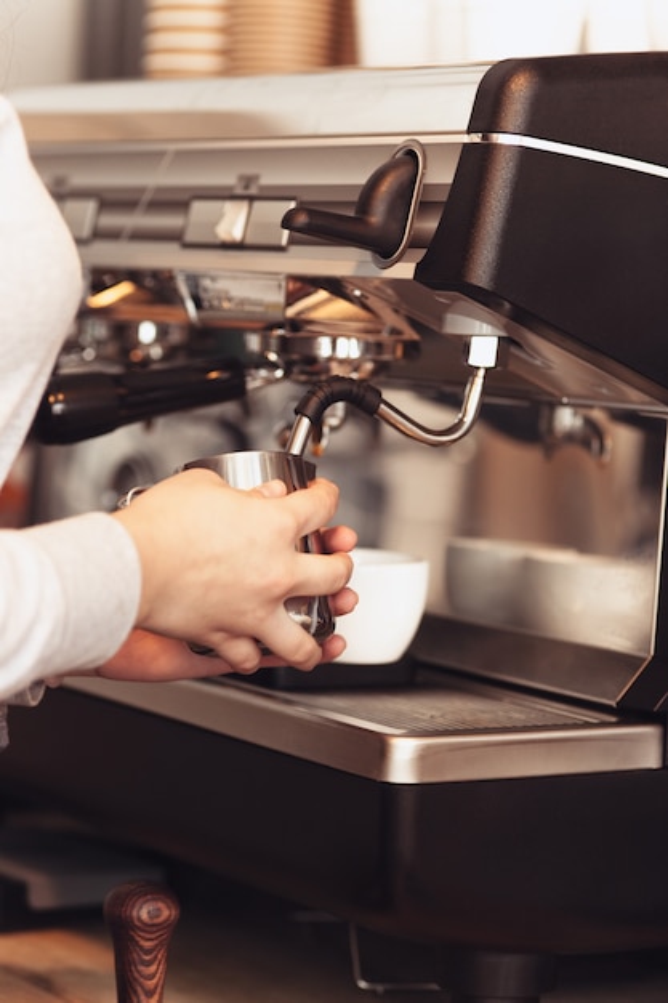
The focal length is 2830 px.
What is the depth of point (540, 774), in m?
1.669
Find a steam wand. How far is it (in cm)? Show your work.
Location: (388, 410)
Endpoints: (295, 422), (482, 386)
Size in the image = √((482 - 295)² + (422 - 386)²) = 190 px
True size ≈ 11.3 cm
Distance from the camera = focal length × true size / size in the image = 2830 × 11.3 / 190 = 168.3 cm
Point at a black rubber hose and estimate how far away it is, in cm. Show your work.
Location: (338, 394)
Endpoints: (297, 404), (378, 391)
Size in the image = √((378 - 297)² + (404 - 391)²) = 82 px
True size ≈ 4.9 cm
Distance from the camera = focal length × true size / size in the image = 2830 × 4.9 / 82 = 169.1 cm
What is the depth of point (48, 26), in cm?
229.8
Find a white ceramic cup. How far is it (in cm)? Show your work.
Location: (383, 606)
Endpoints: (367, 664), (398, 551)
Size in the image = √((398 - 367)² + (664 - 551)²) = 117 px
True size ≈ 7.4 cm
Distance from the camera = focal length × true size / size in the image = 2830 × 7.4 / 117 = 179.0 cm
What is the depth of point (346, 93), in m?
1.799
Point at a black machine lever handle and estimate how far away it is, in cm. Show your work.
Location: (370, 210)
Endpoints: (308, 236), (420, 183)
Size in the image = √((420 - 308)² + (236 - 183)²) = 124 px
True size ≈ 7.2 cm
Distance from the camera = focal length × true size / size in the image = 2830 × 7.2 / 124 = 164.3 cm
